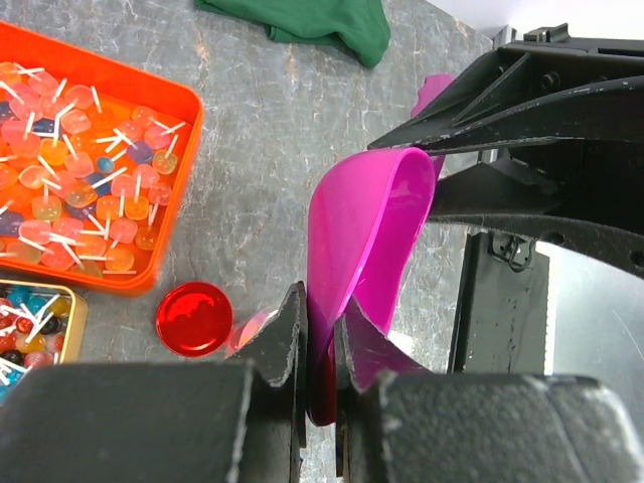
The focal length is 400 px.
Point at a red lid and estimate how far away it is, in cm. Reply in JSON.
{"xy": [195, 312], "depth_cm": 35.0}
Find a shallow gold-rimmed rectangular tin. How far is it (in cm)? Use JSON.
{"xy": [76, 317], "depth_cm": 29.1}
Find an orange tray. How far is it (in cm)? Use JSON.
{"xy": [126, 86], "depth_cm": 35.6}
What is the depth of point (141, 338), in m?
0.334
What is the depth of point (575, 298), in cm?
52.9
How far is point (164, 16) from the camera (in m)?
0.424
